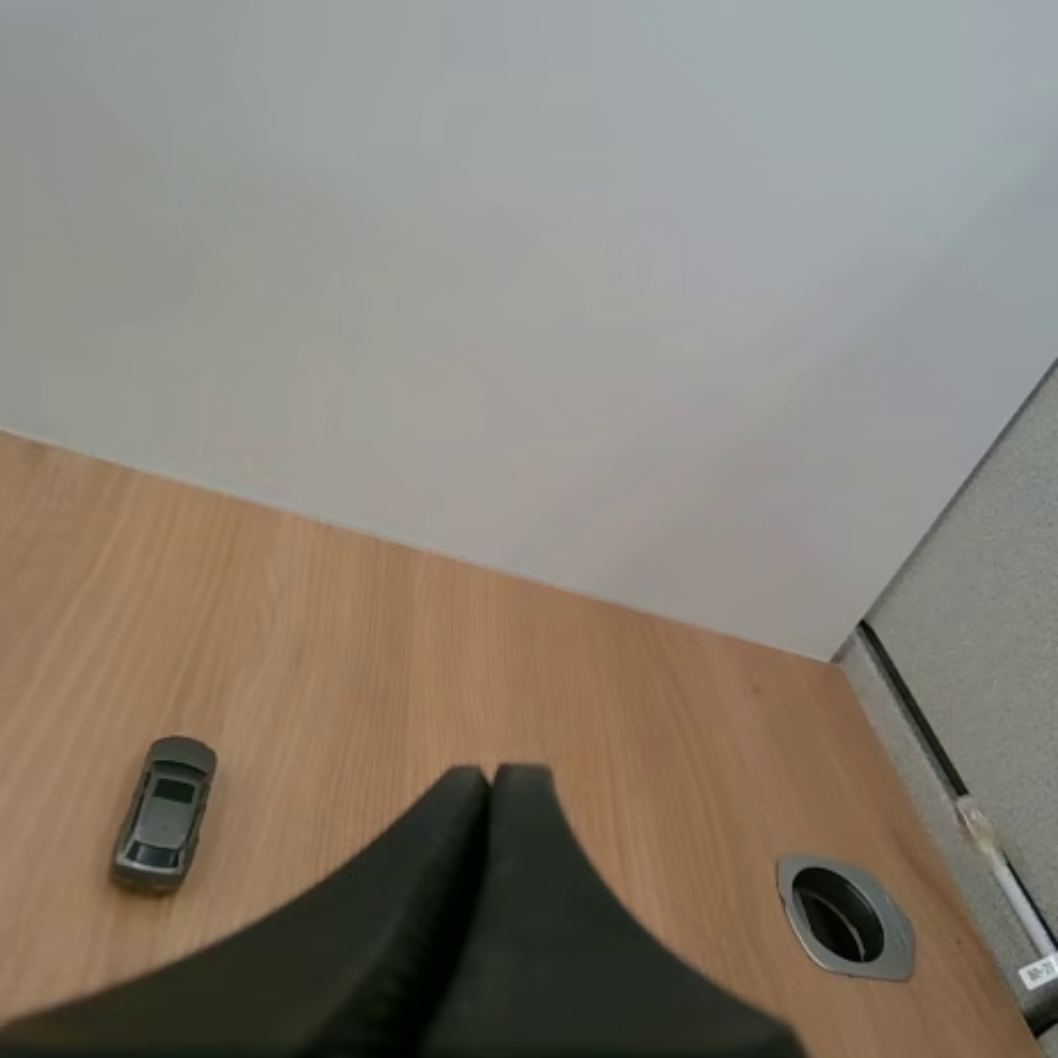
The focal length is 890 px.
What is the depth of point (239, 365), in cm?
47.3
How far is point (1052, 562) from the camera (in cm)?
51.8
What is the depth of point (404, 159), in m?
0.423
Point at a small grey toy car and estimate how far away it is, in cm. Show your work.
Pixel: (149, 857)
Edge pixels: (132, 804), (200, 823)
Apparent span = √((200 - 132)² + (823 - 804)²) = 71 px
Actual span ≈ 2.5 cm
Distance = focal length × actual span / apparent span = 890 × 2.5 / 71 = 31.3 cm
